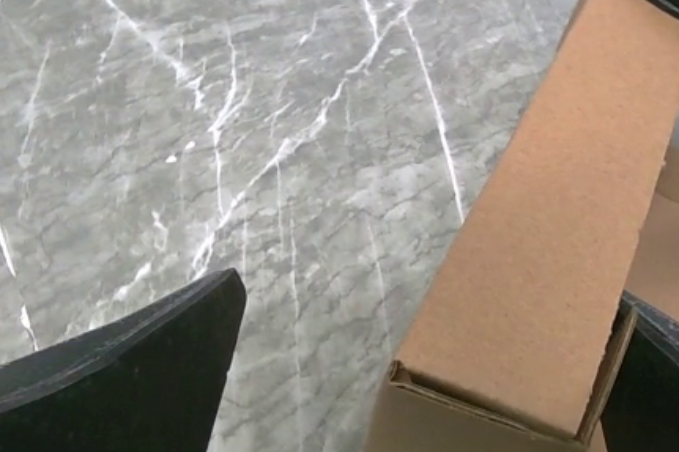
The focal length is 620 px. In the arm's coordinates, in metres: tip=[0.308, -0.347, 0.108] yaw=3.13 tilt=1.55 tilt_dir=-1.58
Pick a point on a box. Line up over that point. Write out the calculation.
Box: pixel (492, 394)
Where the gripper would land: (363, 420)
Gap right in the picture ≈ 0.008 m
Gap up in the picture ≈ -0.041 m (measured parallel to the ground, though from here the point appears above the landing spot)
Picture right, in the arm's axes = (cos(yaw), sin(yaw)) = (cos(3.13), sin(3.13)) = (-1.000, 0.012)
Picture up, in the arm's axes = (-sin(yaw), cos(yaw)) = (-0.012, -1.000)
Move = gap right × picture right + gap up × picture up = 0.008 × (-1.000, 0.012) + (-0.041) × (-0.012, -1.000) = (-0.008, 0.041) m
Goal = tip + move = (0.308, -0.347) + (-0.008, 0.041) = (0.300, -0.306) m
Length of the move = √((-0.008)² + 0.041²) = 0.042 m
Already lined up (within 0.02 m)? 0.042 ≥ 0.02, so no
